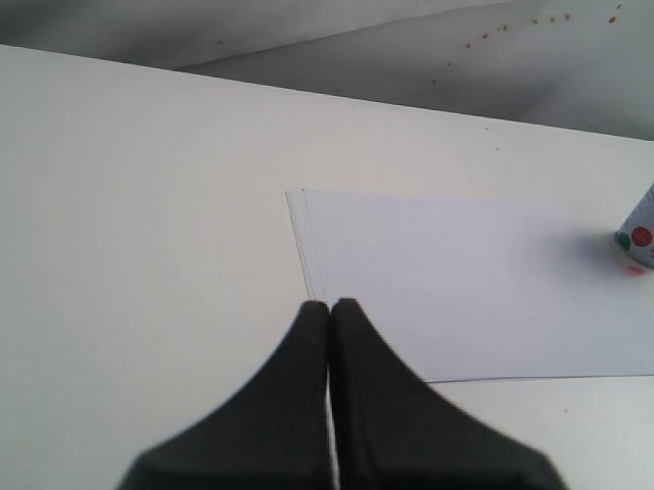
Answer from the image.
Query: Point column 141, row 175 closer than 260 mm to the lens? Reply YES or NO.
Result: NO
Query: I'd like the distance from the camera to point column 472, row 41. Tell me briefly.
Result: Close to 771 mm.
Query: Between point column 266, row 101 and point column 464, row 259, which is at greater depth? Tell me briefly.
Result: Point column 266, row 101 is deeper.
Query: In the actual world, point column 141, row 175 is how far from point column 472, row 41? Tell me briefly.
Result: That's roughly 552 mm.
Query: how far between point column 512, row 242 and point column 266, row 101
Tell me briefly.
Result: About 334 mm, straight-line.
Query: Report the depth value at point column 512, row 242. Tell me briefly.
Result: Point column 512, row 242 sits about 495 mm away.
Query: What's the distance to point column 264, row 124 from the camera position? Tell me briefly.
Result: Estimated at 578 mm.
